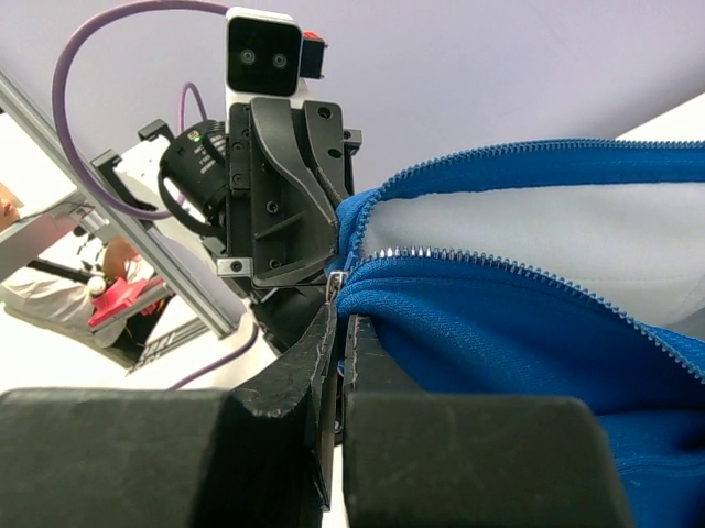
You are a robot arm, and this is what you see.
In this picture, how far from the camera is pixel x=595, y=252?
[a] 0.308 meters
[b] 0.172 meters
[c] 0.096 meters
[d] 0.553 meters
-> b
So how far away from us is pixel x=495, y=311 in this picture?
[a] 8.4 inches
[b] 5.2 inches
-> b
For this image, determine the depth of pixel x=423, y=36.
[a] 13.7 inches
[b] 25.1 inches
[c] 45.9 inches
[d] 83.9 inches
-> b
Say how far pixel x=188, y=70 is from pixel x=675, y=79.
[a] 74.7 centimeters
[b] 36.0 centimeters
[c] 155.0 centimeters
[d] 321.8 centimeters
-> a
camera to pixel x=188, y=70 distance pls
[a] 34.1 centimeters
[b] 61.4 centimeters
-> b
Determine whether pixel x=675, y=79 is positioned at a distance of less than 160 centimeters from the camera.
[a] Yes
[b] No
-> a
